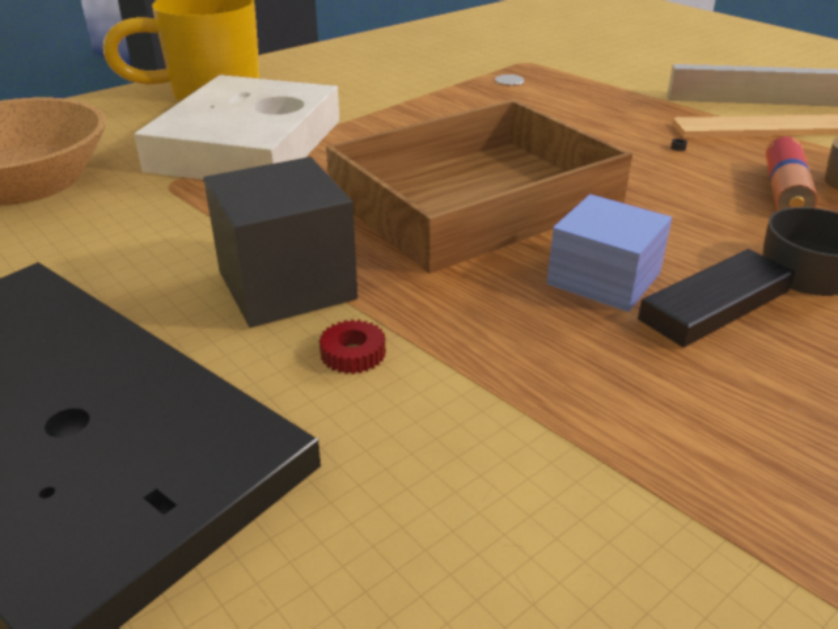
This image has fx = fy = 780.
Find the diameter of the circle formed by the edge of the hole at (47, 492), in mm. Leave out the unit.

5

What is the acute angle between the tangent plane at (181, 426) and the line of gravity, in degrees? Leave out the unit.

90

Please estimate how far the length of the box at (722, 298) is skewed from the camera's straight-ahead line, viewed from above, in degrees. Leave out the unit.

55

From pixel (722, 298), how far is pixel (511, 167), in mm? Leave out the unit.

177

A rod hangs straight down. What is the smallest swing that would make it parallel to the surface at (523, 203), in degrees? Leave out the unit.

0

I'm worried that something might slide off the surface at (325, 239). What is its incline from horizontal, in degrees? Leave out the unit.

90

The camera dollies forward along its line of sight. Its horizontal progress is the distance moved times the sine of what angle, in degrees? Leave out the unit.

55

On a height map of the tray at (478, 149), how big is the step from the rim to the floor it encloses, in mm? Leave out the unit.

28

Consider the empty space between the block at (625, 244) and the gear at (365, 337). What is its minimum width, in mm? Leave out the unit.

91

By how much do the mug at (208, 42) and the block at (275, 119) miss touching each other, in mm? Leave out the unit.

8

